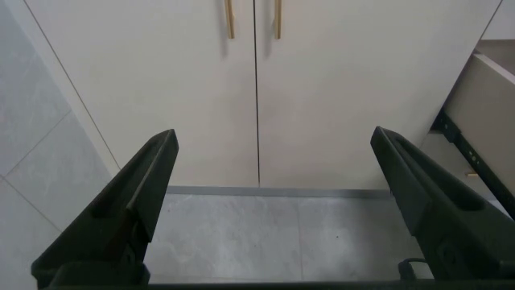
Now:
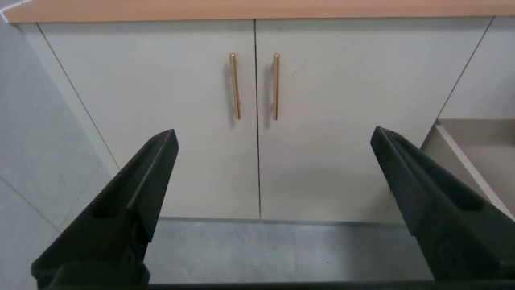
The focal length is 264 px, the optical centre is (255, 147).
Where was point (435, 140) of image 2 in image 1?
[473, 73]
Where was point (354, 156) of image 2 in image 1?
[372, 98]
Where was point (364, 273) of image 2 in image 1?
[378, 249]
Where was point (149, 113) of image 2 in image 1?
[121, 36]
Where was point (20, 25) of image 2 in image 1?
out of view
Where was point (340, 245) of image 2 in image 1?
[350, 219]
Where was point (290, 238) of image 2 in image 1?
[294, 211]
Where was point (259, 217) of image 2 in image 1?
[258, 185]
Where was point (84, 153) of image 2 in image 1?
[45, 91]
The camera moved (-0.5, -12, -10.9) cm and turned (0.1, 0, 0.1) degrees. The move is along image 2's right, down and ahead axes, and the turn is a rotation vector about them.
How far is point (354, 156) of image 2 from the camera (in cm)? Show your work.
Same point in image 1: (372, 98)
Lens distortion: small
With the camera's turn undone = (372, 98) rotated by (-0.1, 0, -0.1) degrees = (372, 98)
Disparity in y = 98 − 156 = -58 px
Pixels from centre = 98 − 147 = -49 px
Depth = (focal length × move down − pixels from centre × move ahead) / disparity = (264 × (-12) − (-49) × (-10.9)) / (-58) = (-3168 − 534.1) / (-58) = -3702.1 / (-58) = 63.8 cm
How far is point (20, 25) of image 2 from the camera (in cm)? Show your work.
Same point in image 1: out of view, so can't triangulate
Depth ≈ 44.2 cm
